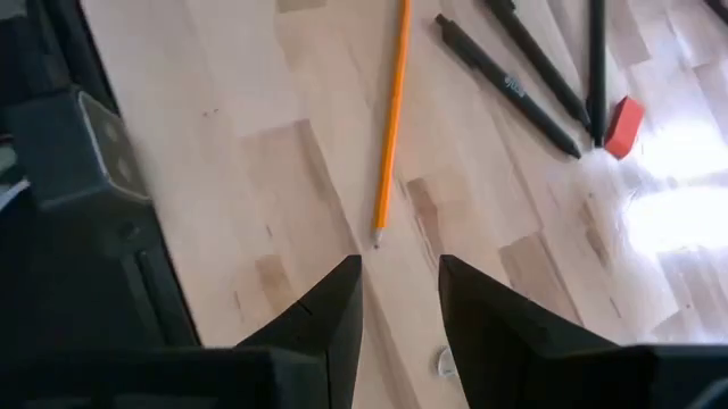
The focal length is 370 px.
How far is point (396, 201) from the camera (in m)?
0.226
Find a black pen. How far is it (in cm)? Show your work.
Location: (456, 39)
Edge pixels: (435, 19), (579, 155)
Apparent size = √((579 − 435)² + (155 − 19)²) = 198 px
Actual size ≈ 14.2 cm
Depth = focal length × actual size ÷ apparent size = 370 × 14.2 ÷ 198 = 26.5 cm
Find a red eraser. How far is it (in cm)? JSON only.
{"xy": [628, 117], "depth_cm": 28.7}
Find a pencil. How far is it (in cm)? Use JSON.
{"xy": [390, 142], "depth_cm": 22.8}
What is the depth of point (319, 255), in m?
0.207
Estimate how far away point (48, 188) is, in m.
0.129
